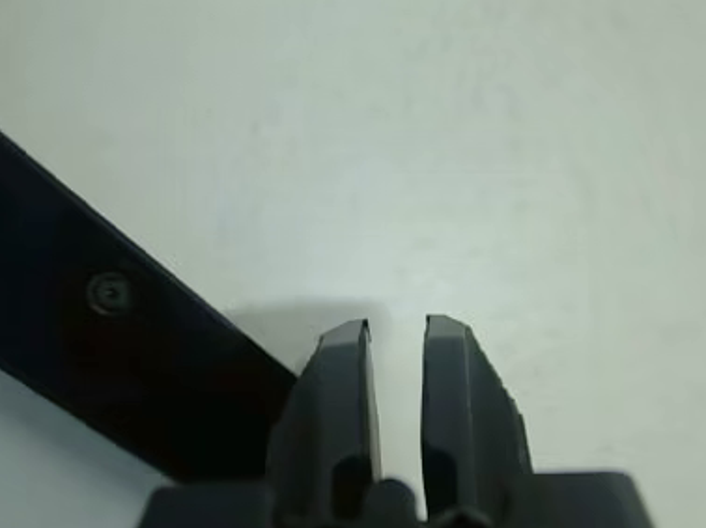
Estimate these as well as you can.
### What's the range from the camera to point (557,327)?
0.146m

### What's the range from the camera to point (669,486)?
0.162m

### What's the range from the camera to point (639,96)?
0.157m

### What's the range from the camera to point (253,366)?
0.104m

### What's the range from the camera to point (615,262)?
0.153m

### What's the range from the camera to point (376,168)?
0.127m

